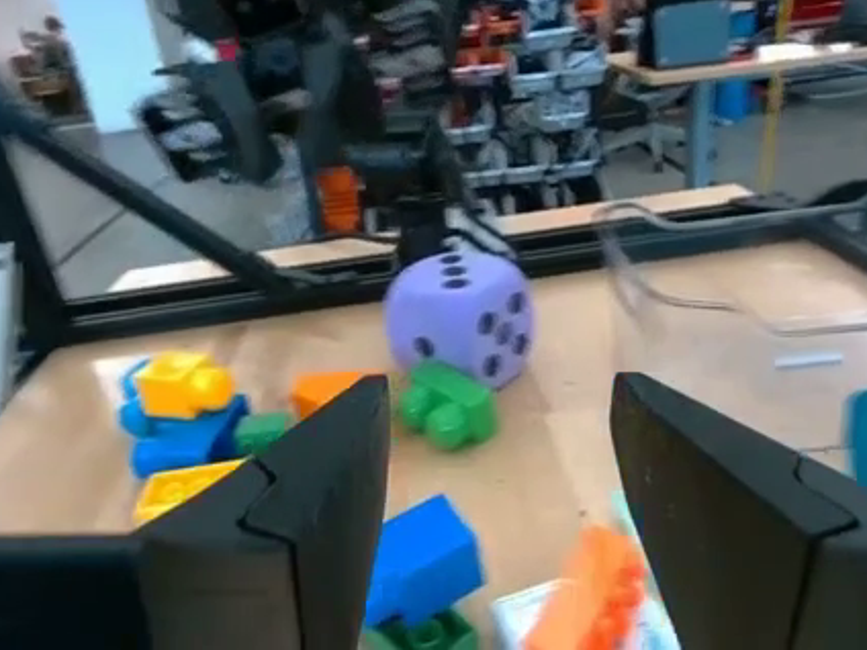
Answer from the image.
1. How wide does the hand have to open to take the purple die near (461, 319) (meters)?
Probably around 0.106 meters.
